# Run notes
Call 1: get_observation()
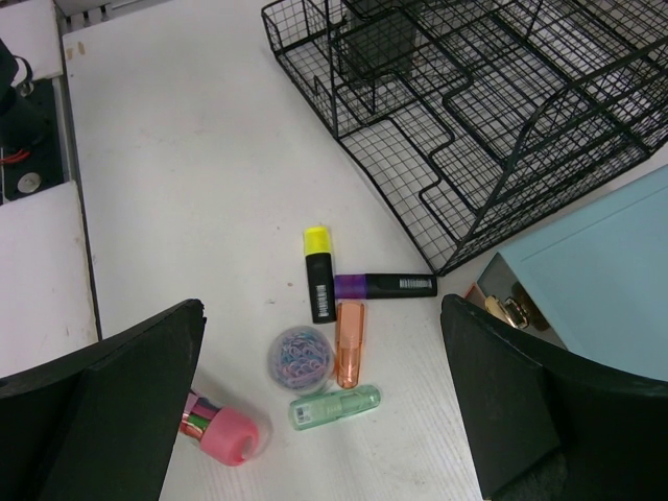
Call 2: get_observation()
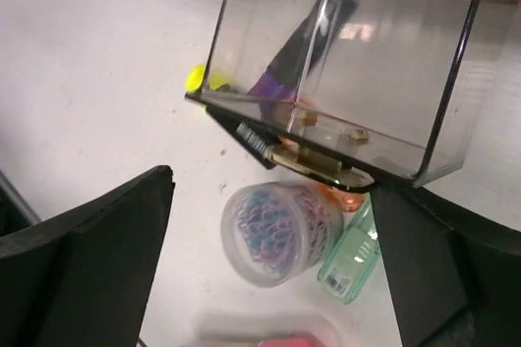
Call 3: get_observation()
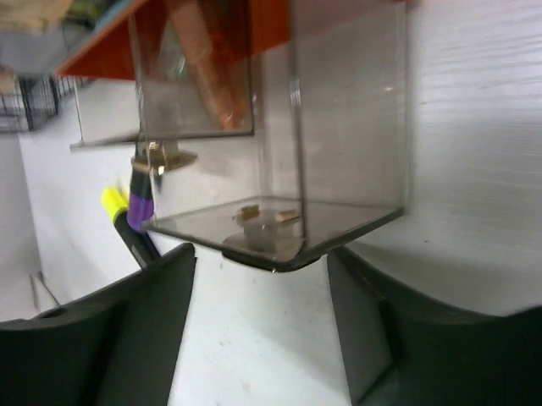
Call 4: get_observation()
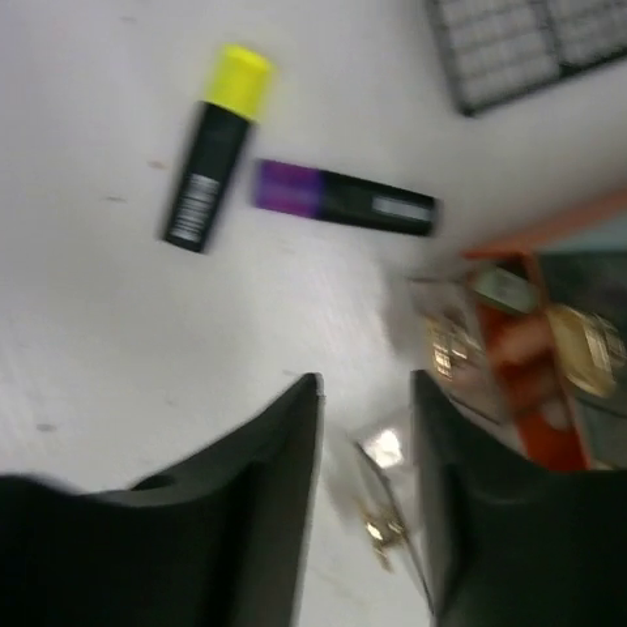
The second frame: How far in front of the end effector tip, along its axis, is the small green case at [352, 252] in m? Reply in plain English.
The small green case at [352, 252] lies ahead of the gripper tips, along the gripper axis, by 0.009 meters.
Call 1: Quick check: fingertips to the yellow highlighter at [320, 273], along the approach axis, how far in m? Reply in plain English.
Only counting the approach direction, the yellow highlighter at [320, 273] is forward of the fingertip plane by 0.178 meters.
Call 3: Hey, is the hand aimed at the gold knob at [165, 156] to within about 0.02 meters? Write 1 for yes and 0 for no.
0
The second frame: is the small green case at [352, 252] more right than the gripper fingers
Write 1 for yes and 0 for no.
1
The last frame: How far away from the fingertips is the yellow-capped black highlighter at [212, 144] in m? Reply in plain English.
The gap from the gripper tips to the yellow-capped black highlighter at [212, 144] is around 0.169 meters.
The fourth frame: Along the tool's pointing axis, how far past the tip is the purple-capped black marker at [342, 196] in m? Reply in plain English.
Depth-wise, along the approach, the purple-capped black marker at [342, 196] lies in front of the fingers by 0.147 meters.
